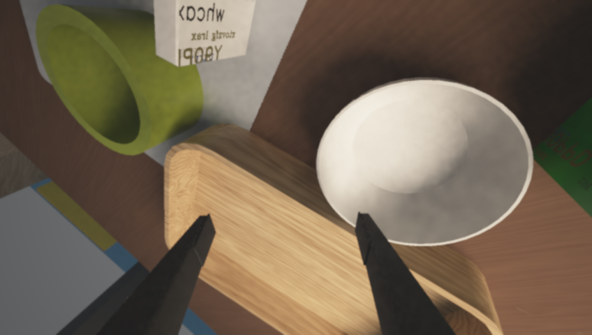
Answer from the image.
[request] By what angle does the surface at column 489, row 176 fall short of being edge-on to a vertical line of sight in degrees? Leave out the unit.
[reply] 30
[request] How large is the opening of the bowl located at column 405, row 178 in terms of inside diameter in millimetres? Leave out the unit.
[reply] 91
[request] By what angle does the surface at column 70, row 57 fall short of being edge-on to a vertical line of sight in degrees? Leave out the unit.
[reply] 0
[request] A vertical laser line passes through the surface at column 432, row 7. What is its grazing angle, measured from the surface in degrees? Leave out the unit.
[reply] 90
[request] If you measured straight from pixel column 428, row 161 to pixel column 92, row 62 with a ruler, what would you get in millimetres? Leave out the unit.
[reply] 252
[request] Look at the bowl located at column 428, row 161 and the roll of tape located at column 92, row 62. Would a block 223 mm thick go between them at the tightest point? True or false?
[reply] false
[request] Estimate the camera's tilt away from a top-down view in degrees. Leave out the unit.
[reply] 38
